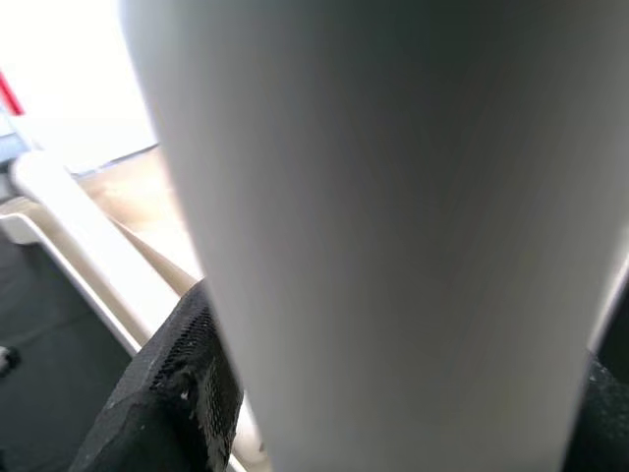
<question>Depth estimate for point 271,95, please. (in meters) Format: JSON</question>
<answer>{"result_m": 0.047}</answer>
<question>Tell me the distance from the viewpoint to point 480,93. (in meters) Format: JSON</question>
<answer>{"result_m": 0.043}</answer>
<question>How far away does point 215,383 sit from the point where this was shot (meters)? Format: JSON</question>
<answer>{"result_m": 0.068}</answer>
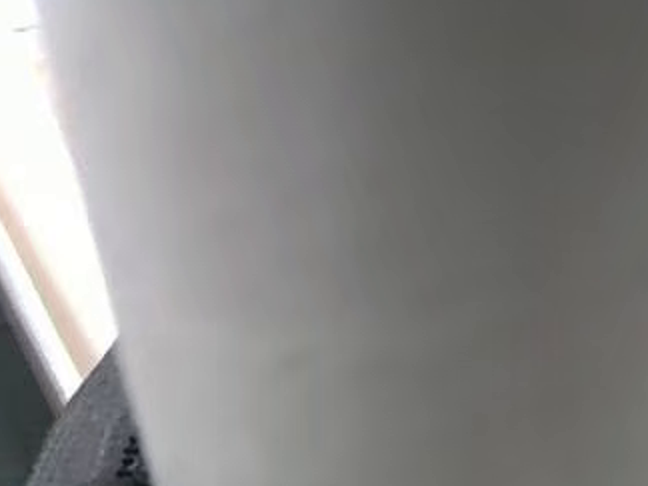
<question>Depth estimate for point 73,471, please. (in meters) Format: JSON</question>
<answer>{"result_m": 0.068}</answer>
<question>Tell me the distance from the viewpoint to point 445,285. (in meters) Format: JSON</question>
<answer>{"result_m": 0.049}</answer>
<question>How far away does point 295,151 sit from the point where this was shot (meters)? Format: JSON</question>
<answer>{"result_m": 0.047}</answer>
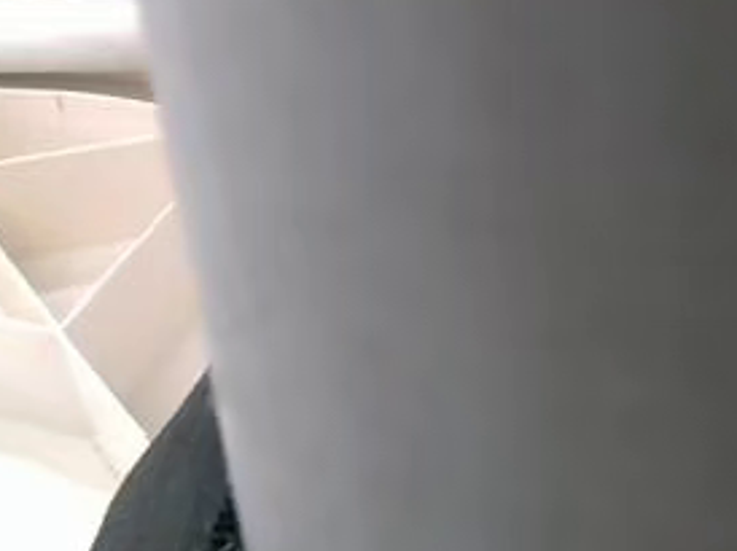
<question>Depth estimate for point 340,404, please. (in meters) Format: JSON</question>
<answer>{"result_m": 0.058}</answer>
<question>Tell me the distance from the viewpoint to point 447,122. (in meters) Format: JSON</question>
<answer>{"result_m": 0.048}</answer>
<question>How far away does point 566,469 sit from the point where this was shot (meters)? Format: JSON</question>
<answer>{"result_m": 0.055}</answer>
